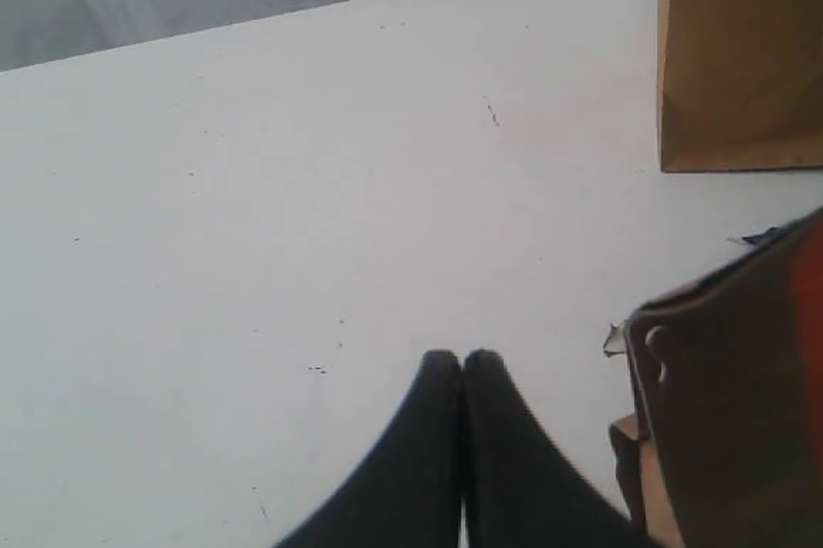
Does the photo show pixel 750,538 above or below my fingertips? Below.
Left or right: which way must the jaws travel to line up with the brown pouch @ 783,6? right
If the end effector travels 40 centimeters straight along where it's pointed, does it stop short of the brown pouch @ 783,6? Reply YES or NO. NO.
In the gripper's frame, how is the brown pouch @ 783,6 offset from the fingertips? 15.4 centimeters right; 4.8 centimeters up; 24.3 centimeters forward.
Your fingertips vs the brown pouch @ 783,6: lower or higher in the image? Lower.
